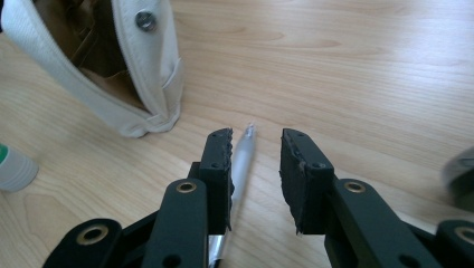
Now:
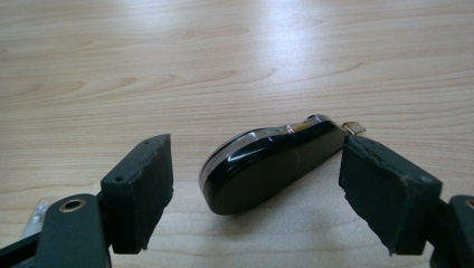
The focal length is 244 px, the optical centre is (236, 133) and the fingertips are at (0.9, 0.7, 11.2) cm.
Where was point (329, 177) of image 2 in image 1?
out of view
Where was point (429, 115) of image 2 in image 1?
out of view
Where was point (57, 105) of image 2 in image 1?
[259, 49]
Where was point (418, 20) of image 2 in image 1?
out of view
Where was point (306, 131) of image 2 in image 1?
out of view
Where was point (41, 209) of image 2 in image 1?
[250, 131]
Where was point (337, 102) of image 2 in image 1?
out of view
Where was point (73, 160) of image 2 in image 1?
[273, 99]
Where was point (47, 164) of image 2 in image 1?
[250, 96]
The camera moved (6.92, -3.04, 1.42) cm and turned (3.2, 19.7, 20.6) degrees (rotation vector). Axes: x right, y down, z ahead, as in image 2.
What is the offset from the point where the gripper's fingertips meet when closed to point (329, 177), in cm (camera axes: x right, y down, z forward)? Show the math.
In image 1: out of view, so can't triangulate
Depth by eye ~ 13.7 cm
Right of the camera = (x - centre x) * depth / focal length = (329 - 236) * 13.7 / 244 = 5.2 cm
Down from the camera = (y - centre y) * depth / focal length = (177 - 133) * 13.7 / 244 = 2.5 cm
From the fingertips = (right, down, depth) - fingertips = (5.2, 2.5, 13.7) - (0.9, 0.7, 11.2) = (4.3, 1.8, 2.5) cm
Between the fingers? no
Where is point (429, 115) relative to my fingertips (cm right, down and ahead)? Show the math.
In image 1: out of view, so can't triangulate
Depth by eye ~ 15.2 cm
Right of the camera ~ 12.2 cm
Down from the camera ~ -1.1 cm
From the fingertips = (right, down, depth) - fingertips = (12.2, -1.1, 15.2) - (0.9, 0.7, 11.2) = (11.3, -1.8, 4.0) cm
Between the fingers? no
